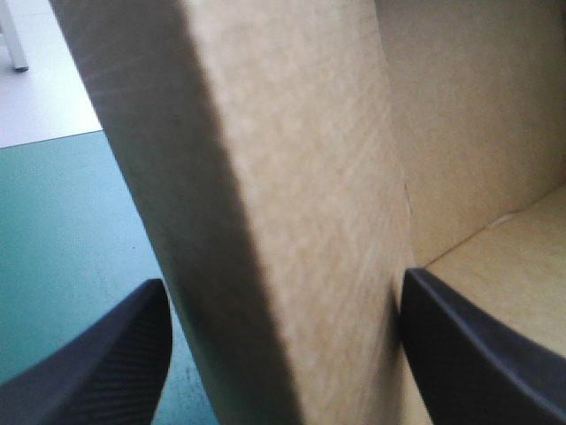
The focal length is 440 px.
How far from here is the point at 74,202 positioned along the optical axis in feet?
1.591

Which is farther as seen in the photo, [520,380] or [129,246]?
[129,246]

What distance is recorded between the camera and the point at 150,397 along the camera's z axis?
10.2 centimetres

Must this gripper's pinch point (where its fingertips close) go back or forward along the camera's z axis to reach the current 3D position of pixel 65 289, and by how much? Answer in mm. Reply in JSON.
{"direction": "forward", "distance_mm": 303}

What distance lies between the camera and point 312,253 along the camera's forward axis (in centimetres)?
7.9

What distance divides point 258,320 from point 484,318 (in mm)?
47

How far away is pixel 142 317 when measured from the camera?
9.8cm

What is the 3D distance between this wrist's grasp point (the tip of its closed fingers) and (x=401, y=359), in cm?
3.9

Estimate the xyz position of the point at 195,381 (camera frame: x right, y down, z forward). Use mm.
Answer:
(-77, 173, 401)

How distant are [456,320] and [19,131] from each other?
174.3cm

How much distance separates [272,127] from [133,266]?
418 mm

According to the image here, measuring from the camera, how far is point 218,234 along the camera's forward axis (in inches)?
2.91

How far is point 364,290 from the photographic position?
0.340 ft

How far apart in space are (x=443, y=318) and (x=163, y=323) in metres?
0.066

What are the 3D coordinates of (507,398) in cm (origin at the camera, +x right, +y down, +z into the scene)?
(3.5, 3.2, 6.8)

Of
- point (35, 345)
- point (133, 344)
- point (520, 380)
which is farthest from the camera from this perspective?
point (35, 345)

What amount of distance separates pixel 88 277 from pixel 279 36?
1.380 feet

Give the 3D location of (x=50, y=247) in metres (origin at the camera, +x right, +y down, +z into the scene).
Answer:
(-0.231, 0.057, 0.447)

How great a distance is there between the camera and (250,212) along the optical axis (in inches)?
2.59

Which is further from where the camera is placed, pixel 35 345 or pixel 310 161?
pixel 35 345

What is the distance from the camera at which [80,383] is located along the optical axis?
0.233ft

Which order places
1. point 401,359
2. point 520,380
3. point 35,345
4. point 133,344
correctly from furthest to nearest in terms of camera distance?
point 35,345 → point 401,359 → point 133,344 → point 520,380

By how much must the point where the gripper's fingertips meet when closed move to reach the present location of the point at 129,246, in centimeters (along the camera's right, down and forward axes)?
(-16.0, 2.8, 34.5)

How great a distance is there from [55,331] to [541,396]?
423 millimetres

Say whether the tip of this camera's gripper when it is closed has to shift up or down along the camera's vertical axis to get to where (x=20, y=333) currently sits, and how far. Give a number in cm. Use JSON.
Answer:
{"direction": "down", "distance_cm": 9.5}

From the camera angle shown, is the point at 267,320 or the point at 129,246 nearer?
the point at 267,320

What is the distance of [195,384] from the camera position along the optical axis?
0.399m
